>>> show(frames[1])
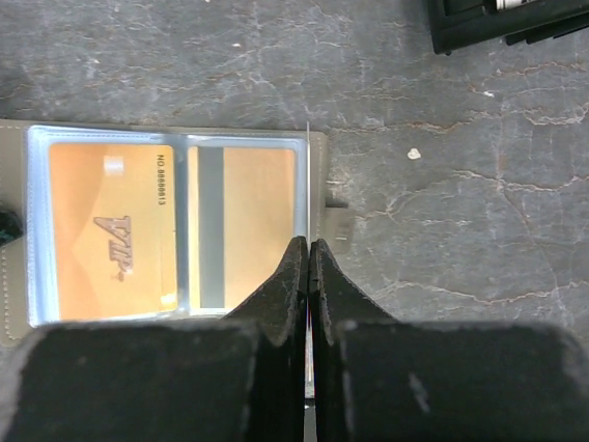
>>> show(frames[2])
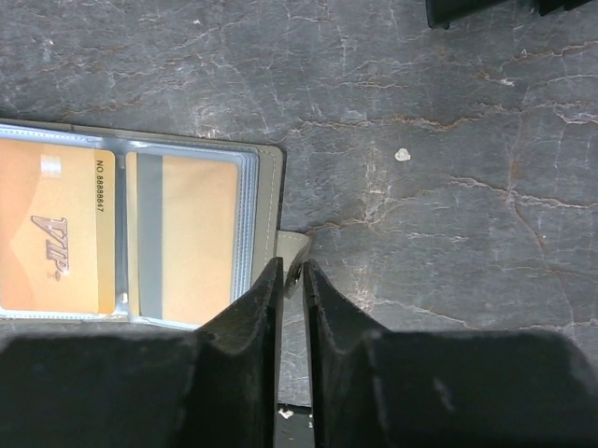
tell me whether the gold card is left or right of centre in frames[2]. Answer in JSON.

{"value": "left"}

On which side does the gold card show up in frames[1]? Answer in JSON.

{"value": "left"}

